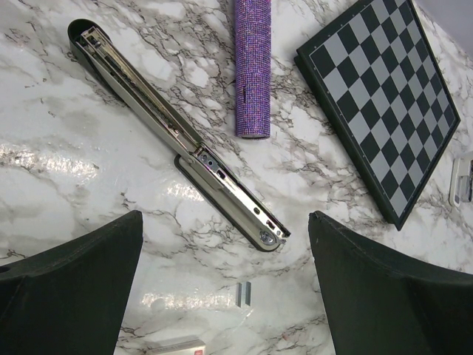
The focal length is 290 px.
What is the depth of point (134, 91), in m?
0.25
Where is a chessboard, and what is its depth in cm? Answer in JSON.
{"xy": [370, 70], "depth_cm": 43.3}
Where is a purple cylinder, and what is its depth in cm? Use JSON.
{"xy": [252, 12], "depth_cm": 30.5}
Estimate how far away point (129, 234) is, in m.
0.13
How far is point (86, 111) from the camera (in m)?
0.25
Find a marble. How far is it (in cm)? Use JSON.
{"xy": [83, 163], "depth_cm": 24.8}
